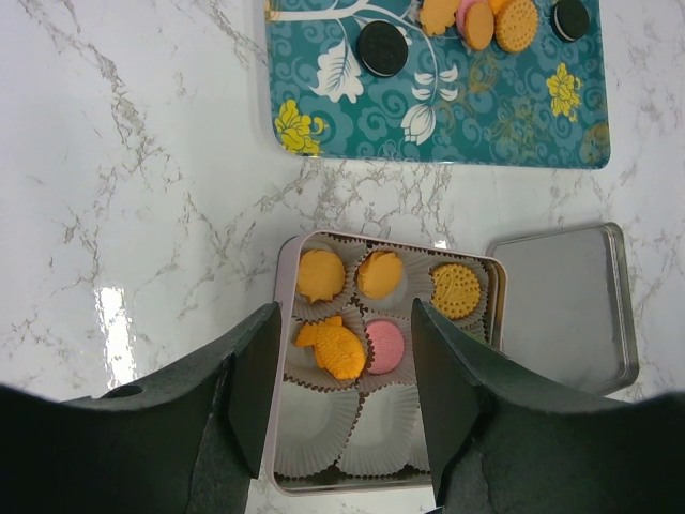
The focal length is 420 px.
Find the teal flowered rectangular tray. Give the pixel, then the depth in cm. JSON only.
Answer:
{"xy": [451, 118], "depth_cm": 39.8}

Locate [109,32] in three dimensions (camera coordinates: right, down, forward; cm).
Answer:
(-17.1, -16.2, 29.7)

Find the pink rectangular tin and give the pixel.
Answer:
(282,300)

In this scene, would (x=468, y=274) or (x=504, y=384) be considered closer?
(x=504, y=384)

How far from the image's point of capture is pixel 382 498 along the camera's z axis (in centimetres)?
36.1

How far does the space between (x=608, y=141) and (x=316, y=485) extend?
45.6 centimetres

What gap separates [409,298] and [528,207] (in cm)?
17.8

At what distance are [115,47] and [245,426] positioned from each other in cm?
31.1

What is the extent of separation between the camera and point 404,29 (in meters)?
0.382

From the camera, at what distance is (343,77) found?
14.12 inches

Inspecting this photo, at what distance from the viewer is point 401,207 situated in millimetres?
379

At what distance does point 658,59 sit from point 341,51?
439 millimetres

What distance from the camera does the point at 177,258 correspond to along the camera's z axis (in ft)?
1.011

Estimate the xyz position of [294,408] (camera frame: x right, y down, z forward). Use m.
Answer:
(-0.042, 0.118, 0.329)

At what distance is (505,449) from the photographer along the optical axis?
6.1cm

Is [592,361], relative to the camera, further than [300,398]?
Yes

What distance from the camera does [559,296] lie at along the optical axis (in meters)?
0.444

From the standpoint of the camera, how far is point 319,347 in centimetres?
32.0

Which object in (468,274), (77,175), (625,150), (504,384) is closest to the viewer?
(504,384)
